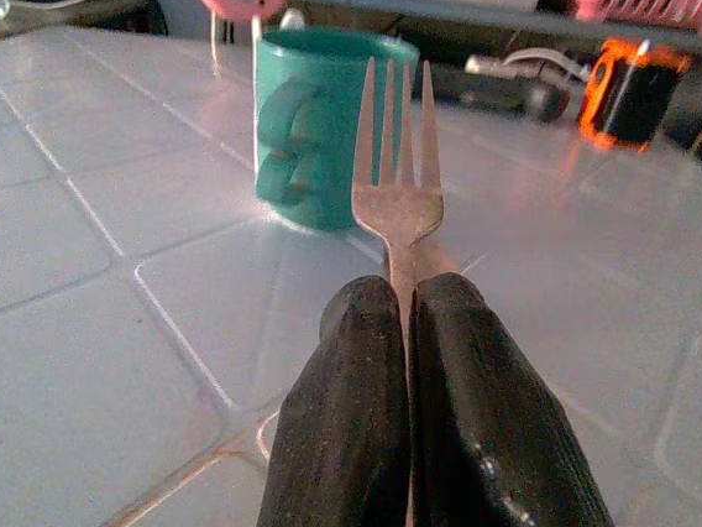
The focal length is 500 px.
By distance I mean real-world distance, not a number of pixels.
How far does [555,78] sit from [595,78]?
0.100 m

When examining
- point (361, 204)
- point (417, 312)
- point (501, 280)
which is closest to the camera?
point (417, 312)

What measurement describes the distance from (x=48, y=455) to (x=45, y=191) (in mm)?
181

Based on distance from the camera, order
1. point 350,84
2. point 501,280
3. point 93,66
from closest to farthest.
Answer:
point 350,84 → point 501,280 → point 93,66

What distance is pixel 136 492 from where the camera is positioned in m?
0.141

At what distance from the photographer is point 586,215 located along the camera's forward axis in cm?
33.7

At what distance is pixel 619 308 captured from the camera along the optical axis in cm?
24.8

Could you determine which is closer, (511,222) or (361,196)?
(361,196)

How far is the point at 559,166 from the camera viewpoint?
41.2cm

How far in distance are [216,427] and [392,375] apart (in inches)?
4.51

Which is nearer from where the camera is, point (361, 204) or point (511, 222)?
point (361, 204)

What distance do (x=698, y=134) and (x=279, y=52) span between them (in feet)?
2.540

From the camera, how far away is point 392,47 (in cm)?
26.3

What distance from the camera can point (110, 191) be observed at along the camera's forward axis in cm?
28.6

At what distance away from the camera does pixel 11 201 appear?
0.266m

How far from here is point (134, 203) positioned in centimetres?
27.8

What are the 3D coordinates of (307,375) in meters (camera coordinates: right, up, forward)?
(-0.006, -0.016, 0.071)

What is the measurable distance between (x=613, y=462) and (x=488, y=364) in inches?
5.40

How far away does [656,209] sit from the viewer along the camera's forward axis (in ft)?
1.183

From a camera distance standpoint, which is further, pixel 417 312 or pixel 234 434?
pixel 234 434

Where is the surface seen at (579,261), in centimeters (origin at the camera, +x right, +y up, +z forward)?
(13.1, 0.1, 28.2)

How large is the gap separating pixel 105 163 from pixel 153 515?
0.801 feet

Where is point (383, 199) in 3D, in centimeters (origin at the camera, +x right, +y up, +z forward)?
(0.9, 1.7, 13.2)
